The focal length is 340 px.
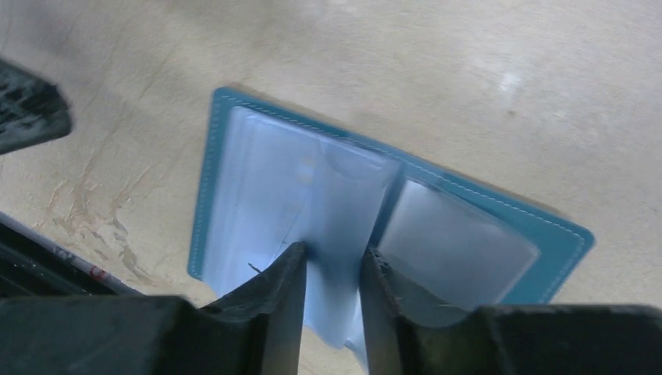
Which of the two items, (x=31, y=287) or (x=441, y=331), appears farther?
(x=31, y=287)

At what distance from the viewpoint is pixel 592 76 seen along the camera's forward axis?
0.382ft

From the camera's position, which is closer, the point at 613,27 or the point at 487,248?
the point at 613,27

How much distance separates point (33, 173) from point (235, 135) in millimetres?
129

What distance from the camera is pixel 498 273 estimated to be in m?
0.146

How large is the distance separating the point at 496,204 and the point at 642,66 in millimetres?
65

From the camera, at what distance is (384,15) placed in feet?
0.403

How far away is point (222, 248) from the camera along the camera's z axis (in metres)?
0.172

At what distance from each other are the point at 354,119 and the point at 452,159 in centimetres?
4.3

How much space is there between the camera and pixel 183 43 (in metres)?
0.142

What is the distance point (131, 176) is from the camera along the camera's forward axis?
172 millimetres

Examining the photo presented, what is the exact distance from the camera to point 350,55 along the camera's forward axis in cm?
13.0

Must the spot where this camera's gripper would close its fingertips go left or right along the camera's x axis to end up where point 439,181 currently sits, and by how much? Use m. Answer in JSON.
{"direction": "right", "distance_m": 0.044}

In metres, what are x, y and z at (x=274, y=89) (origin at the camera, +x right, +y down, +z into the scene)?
(-0.026, -0.043, 0.141)

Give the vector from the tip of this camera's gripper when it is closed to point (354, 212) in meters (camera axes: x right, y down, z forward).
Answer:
(0.009, -0.018, -0.004)

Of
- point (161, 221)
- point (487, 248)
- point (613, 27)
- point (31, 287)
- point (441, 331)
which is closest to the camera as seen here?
point (441, 331)

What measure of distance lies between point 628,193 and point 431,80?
86 mm

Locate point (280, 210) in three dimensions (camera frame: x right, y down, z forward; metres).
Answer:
(-0.026, 0.008, 0.153)

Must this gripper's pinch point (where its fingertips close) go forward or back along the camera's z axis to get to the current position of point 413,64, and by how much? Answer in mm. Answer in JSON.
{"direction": "back", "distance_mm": 21}

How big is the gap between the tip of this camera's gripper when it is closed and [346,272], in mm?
13

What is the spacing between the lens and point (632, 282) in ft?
0.455

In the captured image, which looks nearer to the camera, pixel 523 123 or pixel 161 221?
pixel 523 123

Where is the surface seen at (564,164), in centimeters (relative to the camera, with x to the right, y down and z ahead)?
(8.7, -1.1, 12.8)

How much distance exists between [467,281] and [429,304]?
8.1cm

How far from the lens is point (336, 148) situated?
0.137m

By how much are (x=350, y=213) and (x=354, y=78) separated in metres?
0.055

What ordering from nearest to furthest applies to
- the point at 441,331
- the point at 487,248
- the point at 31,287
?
the point at 441,331 → the point at 487,248 → the point at 31,287
